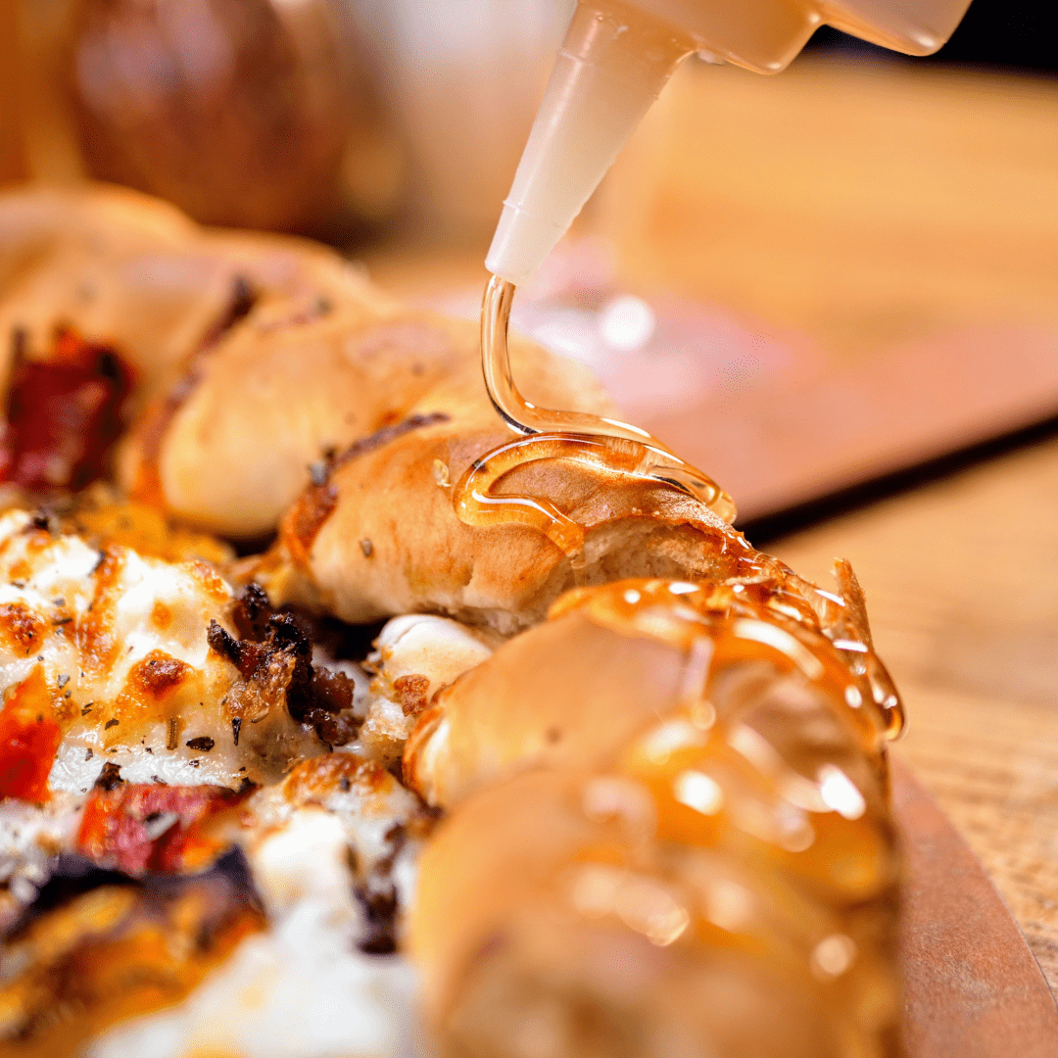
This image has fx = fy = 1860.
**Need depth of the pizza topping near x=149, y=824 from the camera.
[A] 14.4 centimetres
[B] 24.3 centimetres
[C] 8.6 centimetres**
[B] 24.3 centimetres

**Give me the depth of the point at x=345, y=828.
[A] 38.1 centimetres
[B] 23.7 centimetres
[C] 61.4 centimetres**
[B] 23.7 centimetres

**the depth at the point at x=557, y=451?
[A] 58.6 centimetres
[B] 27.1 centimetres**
[B] 27.1 centimetres

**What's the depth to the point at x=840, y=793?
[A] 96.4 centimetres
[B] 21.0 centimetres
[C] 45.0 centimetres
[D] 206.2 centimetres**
[B] 21.0 centimetres

